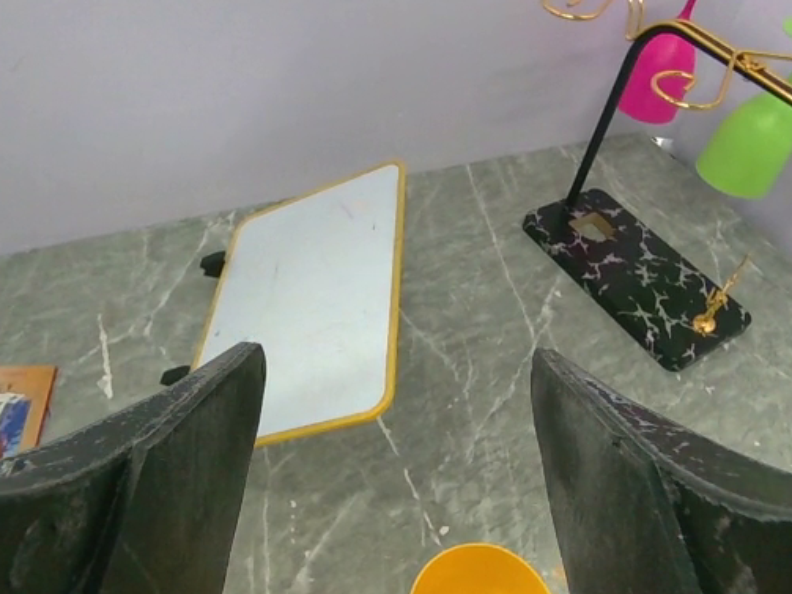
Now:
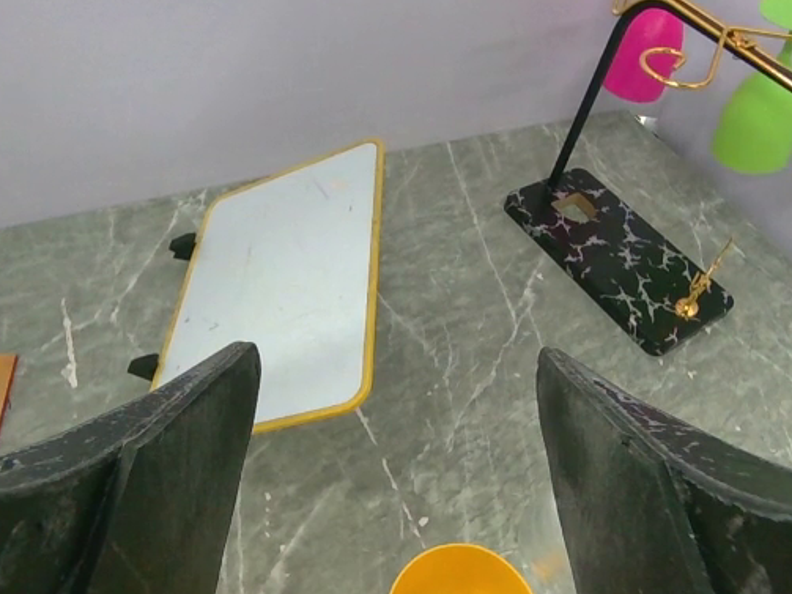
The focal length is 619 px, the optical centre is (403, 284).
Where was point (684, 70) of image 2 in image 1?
[694, 91]
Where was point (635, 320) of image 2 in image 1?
[652, 336]
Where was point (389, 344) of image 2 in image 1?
[411, 358]
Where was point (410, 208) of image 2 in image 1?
[430, 228]
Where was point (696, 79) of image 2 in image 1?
[706, 100]
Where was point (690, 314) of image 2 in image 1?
[707, 330]
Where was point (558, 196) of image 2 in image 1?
[575, 215]
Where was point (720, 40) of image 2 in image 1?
[730, 63]
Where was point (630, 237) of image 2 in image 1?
[647, 255]
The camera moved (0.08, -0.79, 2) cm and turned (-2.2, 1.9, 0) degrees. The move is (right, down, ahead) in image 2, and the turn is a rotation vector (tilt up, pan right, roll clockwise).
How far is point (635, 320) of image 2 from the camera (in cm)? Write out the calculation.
In image 1: (652, 336)
Lens distortion: small
Without the rotation = (652, 336) rotated by (2.2, -1.9, 0) degrees = (628, 312)
Parallax in y = 312 - 320 = -8 px, too small to triangulate
Depth by eye ≈ 65.3 cm
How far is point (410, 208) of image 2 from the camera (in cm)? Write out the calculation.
In image 1: (430, 228)
Lens distortion: small
Without the rotation = (430, 228) rotated by (2.2, -1.9, 0) degrees = (410, 204)
Parallax in y = 204 - 208 = -4 px, too small to triangulate
Depth by eye ≈ 74.5 cm
